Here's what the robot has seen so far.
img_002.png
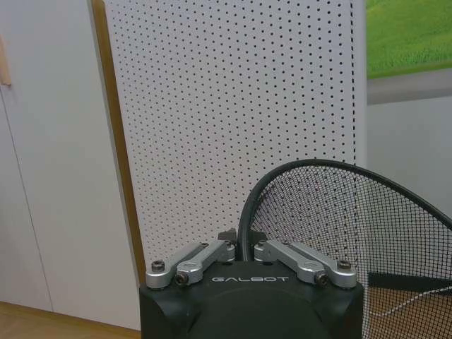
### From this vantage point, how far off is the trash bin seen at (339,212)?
55 centimetres

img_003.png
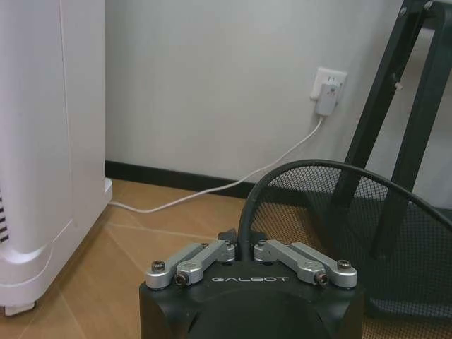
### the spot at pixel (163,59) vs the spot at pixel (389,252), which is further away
the spot at pixel (163,59)

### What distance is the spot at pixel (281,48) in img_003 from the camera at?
75 centimetres

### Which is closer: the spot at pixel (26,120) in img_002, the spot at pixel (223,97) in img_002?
the spot at pixel (223,97) in img_002

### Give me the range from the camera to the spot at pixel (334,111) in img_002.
51 centimetres

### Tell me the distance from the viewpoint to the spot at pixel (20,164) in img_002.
90 centimetres

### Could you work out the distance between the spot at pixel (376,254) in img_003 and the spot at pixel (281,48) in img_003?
56 centimetres

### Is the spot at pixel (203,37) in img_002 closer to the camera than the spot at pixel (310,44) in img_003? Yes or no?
yes

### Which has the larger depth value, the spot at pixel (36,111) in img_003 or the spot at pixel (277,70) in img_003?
the spot at pixel (277,70) in img_003

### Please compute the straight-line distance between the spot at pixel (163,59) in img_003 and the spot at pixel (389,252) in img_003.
73 centimetres

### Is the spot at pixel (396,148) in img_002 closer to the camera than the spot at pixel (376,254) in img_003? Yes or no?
no

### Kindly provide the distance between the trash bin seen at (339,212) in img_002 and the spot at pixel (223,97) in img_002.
33 centimetres

